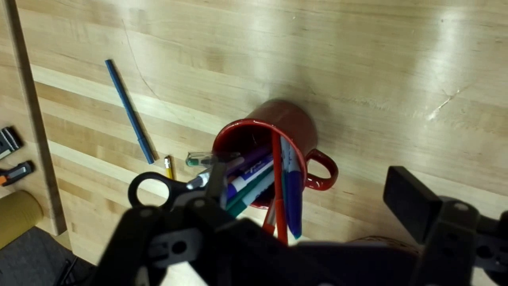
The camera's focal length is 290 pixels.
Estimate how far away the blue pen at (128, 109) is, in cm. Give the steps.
True span: about 15.0 cm
Edge pixels: (107, 59), (152, 163)
Span in pixels = sqrt((152 - 107)^2 + (163 - 59)^2) = 113 px
Depth = focal length * true span / span in pixels = 290 * 15.0 / 113 = 38.5 cm
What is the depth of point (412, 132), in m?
0.28
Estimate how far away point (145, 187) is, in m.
0.46
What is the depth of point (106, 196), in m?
0.50
